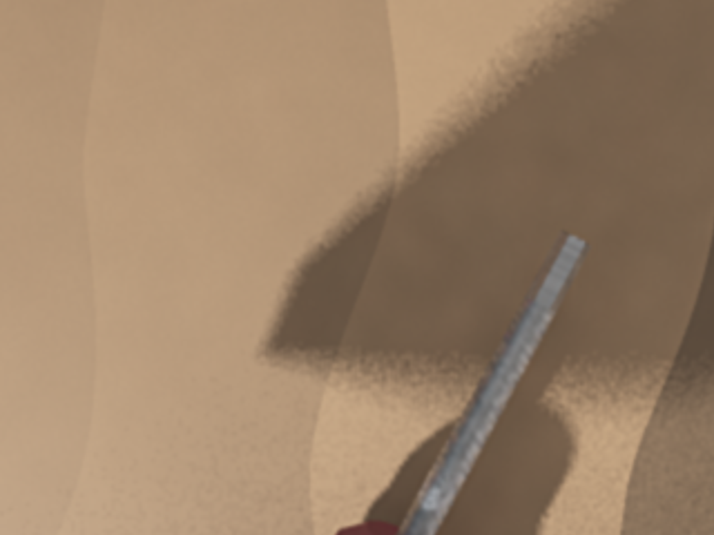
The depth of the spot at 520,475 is 151 millimetres.
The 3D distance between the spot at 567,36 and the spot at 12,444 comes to 98 millimetres.
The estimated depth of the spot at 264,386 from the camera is 154 millimetres.
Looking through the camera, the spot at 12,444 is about 158 millimetres away.
